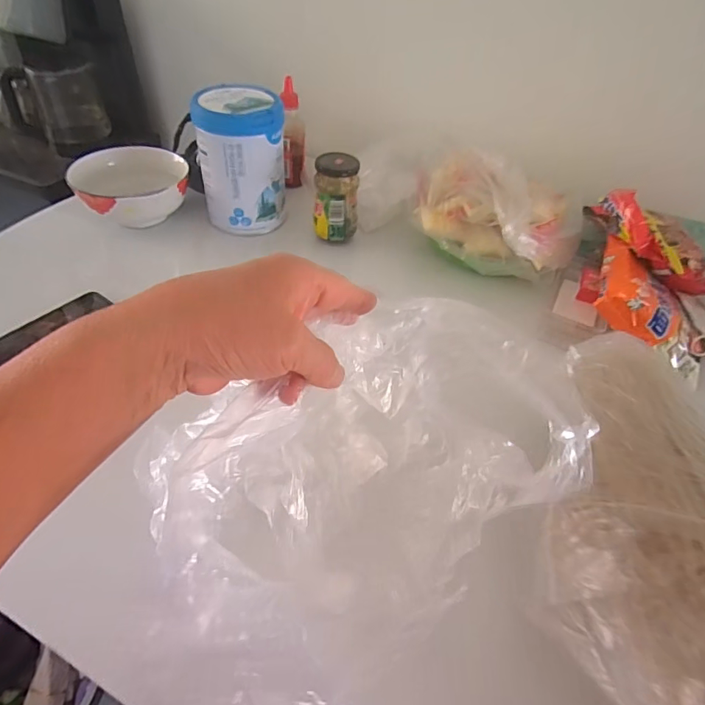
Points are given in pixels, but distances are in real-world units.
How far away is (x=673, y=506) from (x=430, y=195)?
51.3 cm

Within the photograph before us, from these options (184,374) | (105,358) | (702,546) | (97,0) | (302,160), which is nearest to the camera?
(105,358)

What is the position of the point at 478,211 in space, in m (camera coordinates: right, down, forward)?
(0.177, -0.198, 0.650)

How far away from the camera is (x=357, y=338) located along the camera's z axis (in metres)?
0.324

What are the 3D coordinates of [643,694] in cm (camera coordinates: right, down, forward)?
(16.4, 19.3, 26.1)

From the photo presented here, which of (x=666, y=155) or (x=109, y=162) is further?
(x=666, y=155)

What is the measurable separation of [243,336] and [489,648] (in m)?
0.332

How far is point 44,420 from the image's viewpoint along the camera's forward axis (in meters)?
0.186

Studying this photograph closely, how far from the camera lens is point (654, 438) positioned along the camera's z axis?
0.350 meters

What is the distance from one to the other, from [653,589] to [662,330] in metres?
0.364

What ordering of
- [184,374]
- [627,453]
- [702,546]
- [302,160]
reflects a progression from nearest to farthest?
[184,374] → [702,546] → [627,453] → [302,160]

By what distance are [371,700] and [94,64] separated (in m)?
1.213

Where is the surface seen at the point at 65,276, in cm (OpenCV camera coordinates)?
(-45.6, -12.1, 73.4)

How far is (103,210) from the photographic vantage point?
2.172 feet

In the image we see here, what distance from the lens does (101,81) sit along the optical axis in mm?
1000

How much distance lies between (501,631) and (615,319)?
37.7 centimetres

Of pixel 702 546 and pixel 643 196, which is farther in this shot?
pixel 643 196

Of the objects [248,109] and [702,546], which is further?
[248,109]

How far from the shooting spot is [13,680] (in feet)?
2.641

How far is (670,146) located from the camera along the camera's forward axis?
0.888 m

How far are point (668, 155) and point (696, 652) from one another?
936 mm

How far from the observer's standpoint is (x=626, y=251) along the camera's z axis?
61.4cm

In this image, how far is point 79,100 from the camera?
1.022 m
